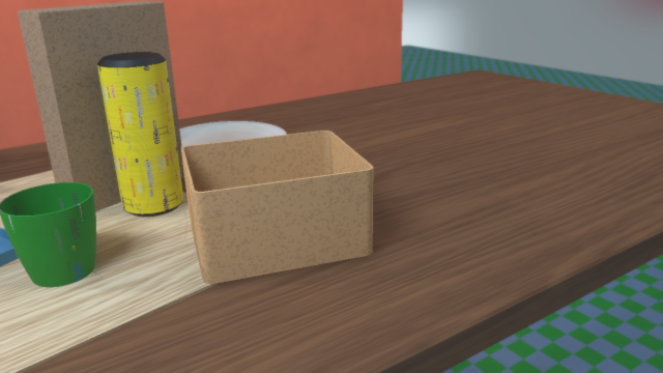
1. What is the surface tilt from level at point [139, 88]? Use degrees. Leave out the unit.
90
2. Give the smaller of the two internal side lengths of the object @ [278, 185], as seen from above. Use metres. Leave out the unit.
0.102
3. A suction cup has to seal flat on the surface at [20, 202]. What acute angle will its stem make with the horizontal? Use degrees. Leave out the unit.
3
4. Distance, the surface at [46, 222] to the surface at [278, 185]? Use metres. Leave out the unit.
0.149
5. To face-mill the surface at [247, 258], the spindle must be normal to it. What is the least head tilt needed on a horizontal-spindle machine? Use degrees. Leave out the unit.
0
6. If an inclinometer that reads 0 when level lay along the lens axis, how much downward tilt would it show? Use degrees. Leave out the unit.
22
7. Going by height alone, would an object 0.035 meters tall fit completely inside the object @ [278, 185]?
Yes.
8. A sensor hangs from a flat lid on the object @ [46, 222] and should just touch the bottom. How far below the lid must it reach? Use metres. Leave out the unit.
0.049
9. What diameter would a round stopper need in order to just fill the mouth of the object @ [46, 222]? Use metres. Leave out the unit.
0.056
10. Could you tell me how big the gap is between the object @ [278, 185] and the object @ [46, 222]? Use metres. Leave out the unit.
0.064
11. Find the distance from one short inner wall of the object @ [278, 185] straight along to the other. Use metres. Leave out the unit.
0.122
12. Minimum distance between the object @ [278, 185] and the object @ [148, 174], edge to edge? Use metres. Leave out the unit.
0.030
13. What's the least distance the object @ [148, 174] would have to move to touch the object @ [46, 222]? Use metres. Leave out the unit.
0.062
